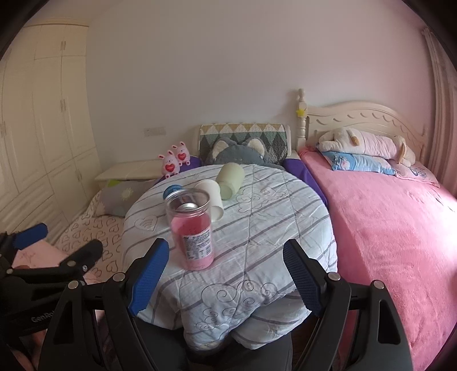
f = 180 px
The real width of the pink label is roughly 6 centimetres.
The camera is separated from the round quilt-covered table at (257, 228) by 37 centimetres.
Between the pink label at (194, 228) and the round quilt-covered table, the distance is 17 centimetres.
